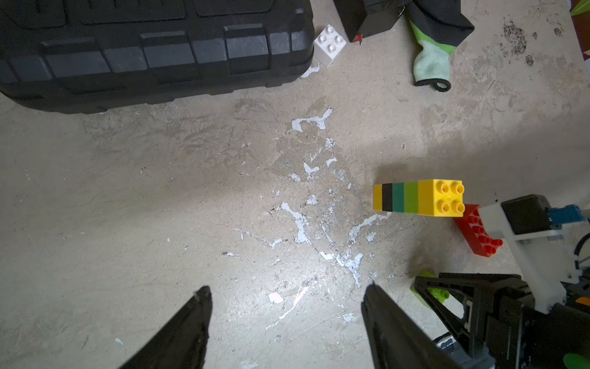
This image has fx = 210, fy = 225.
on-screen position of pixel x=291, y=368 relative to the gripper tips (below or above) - below
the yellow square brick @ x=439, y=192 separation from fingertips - 17 cm
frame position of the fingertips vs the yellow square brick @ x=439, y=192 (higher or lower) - lower
